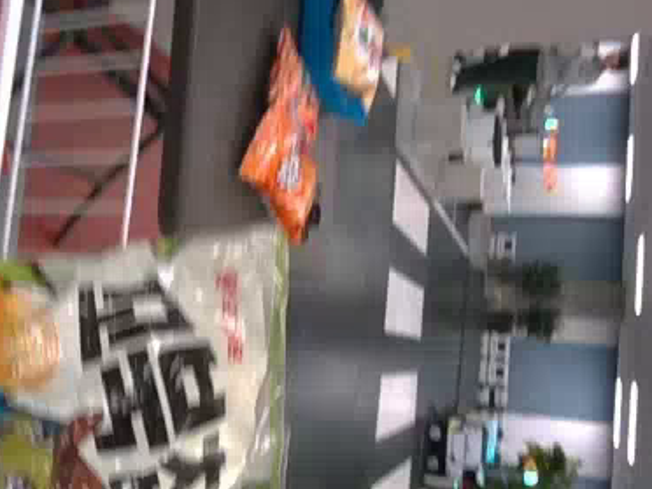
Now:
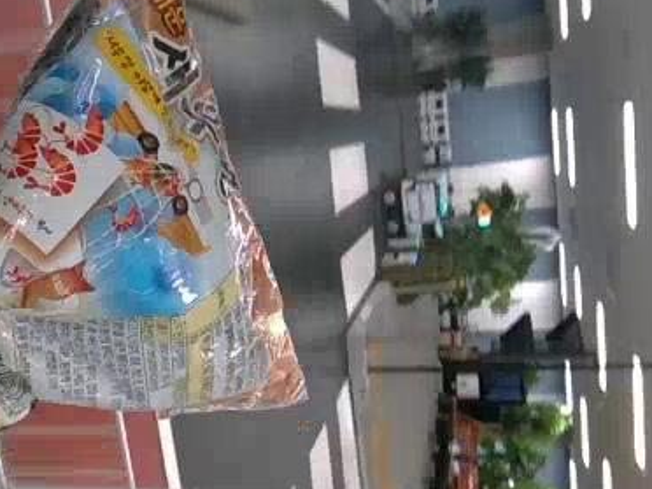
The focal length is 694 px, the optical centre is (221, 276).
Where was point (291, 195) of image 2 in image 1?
[336, 414]
